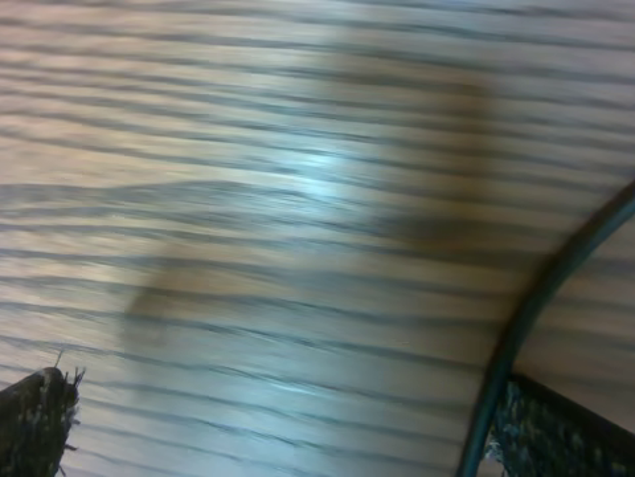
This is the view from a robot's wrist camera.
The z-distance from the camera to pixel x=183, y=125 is 97 millimetres.
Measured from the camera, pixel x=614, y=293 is 92 millimetres away.
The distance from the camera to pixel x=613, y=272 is 91 millimetres.
